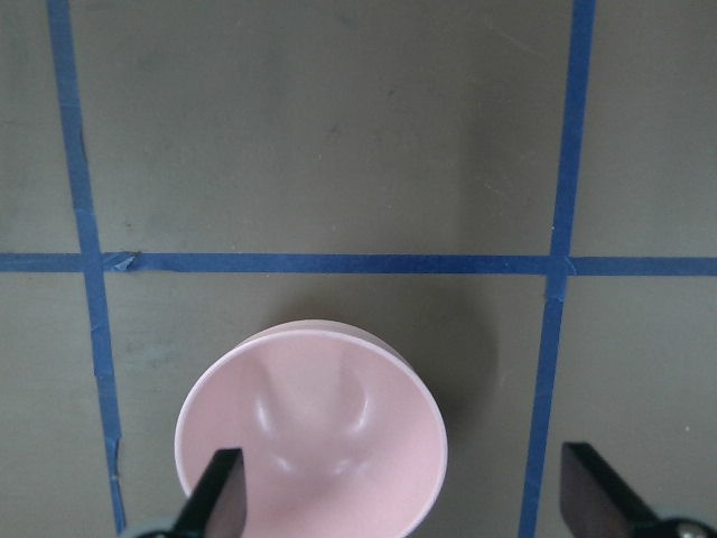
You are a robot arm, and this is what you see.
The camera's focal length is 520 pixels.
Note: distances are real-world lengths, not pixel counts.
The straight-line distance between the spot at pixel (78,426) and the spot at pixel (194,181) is 153 mm.
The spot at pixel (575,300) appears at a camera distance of 264 mm.
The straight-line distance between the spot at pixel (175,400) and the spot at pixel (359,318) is 110 mm.
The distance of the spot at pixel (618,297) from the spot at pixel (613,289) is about 5 mm.
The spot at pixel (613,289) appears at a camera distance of 263 mm.
